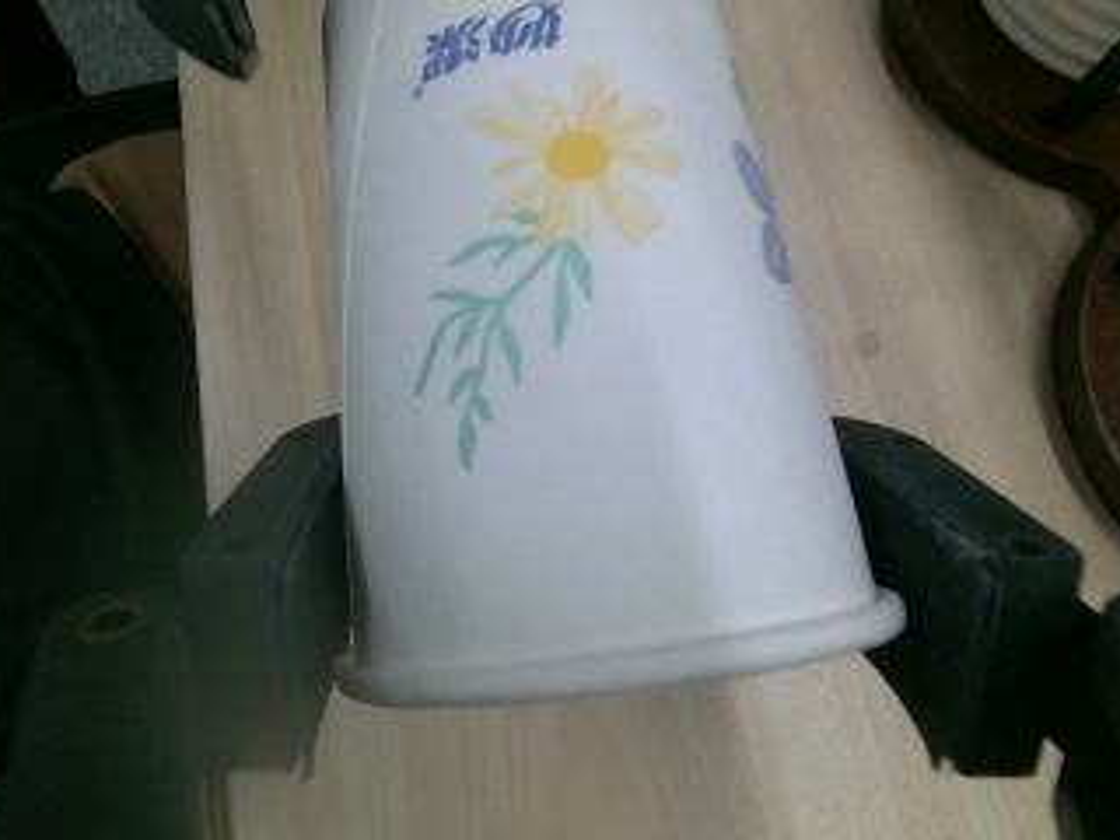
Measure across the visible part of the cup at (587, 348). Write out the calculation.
Physical span ≈ 4.1 cm
Opposite edges: (344, 354), (809, 343)
Span in pixels = √((809 - 344)² + (354 - 343)²) = 465 px
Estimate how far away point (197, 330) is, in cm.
17.9
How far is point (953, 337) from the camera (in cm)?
16.6
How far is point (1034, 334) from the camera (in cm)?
16.5
